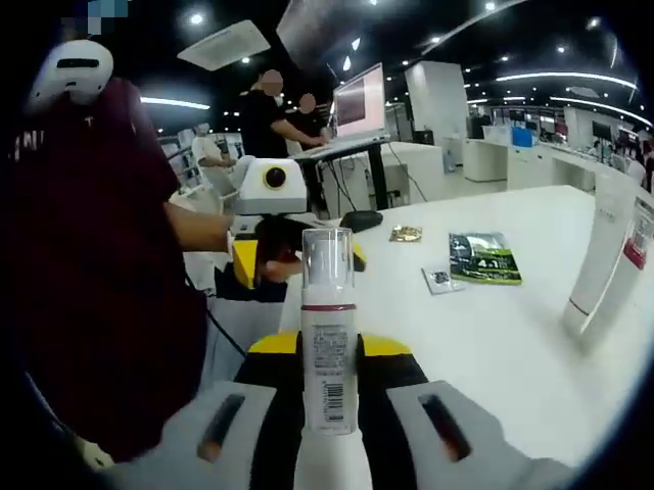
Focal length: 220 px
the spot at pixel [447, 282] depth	0.263 m.
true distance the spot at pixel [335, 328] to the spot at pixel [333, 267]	0.029 m.
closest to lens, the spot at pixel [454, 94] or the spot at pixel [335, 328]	The spot at pixel [335, 328].
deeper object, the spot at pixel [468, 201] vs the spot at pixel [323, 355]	The spot at pixel [468, 201].
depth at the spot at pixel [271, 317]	0.349 m.
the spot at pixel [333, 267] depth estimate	0.101 m.
